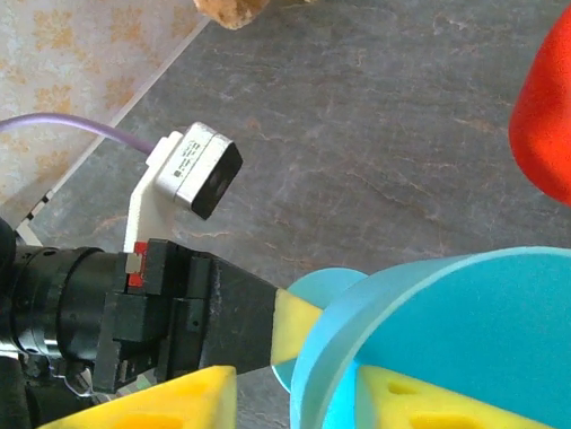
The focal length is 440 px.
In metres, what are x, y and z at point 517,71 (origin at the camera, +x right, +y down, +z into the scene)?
(0.224, -0.138, 0.420)

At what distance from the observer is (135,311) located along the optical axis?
18.4 cm

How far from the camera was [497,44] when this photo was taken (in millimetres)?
438

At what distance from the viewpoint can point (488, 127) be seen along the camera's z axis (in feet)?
1.342

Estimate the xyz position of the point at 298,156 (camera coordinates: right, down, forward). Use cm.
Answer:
(1.4, -6.1, 46.6)

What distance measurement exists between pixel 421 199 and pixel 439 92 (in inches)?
4.66

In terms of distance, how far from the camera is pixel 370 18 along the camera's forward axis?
0.505 m

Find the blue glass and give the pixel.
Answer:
(494, 326)

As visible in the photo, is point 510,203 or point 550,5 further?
point 550,5

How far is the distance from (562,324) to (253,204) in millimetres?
376

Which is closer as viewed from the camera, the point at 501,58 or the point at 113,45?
the point at 501,58

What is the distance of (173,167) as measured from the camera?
0.221 meters

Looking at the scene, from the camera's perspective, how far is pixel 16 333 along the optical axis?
21.4 centimetres

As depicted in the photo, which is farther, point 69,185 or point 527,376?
point 69,185

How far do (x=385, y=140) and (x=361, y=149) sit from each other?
2.5 centimetres

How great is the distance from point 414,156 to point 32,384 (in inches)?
15.66

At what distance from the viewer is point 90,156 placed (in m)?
0.574

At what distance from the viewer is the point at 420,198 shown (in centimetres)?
40.5
